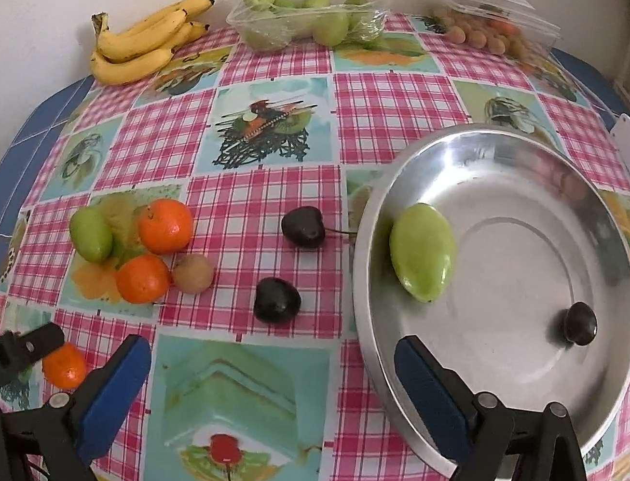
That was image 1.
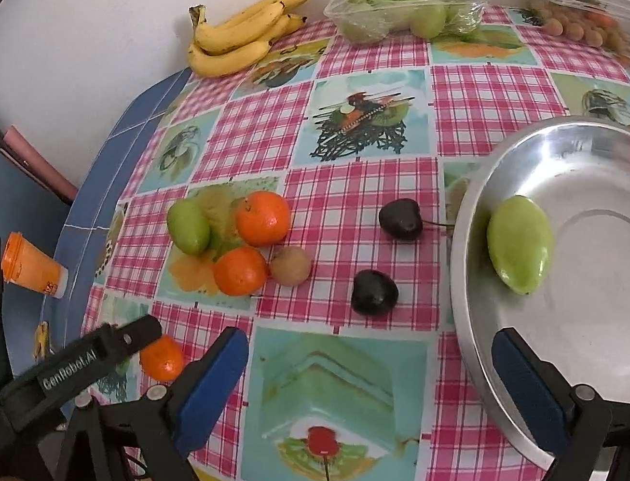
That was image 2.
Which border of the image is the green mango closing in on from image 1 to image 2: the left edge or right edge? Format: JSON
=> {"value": "right edge"}
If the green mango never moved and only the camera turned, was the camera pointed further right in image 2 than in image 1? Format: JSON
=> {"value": "no"}
